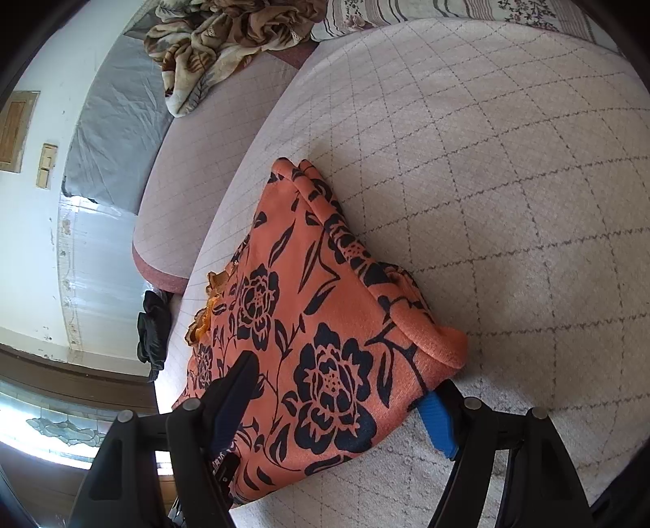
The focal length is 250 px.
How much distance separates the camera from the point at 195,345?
355 mm

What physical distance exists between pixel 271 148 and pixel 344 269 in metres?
0.301

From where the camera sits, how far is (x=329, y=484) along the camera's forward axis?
0.137 metres

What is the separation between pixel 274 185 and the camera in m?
0.227

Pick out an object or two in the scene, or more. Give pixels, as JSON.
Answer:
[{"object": "window", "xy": [53, 427]}]

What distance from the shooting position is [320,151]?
8.84 inches

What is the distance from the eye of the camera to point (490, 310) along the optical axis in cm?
9.3

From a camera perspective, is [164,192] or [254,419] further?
[164,192]

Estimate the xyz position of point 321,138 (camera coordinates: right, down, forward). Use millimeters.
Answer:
(-10, -154, 230)

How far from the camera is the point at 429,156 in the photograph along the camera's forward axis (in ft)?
0.432

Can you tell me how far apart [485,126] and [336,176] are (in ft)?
0.415

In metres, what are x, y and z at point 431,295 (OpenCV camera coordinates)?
(0.049, 0.004, 0.118)

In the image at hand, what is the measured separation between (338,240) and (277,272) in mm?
72

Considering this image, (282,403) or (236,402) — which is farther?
(282,403)

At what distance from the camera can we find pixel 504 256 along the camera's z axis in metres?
0.091

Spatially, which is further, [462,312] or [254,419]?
[254,419]

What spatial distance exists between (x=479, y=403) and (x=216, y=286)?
0.335 m

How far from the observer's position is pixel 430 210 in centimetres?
12.7
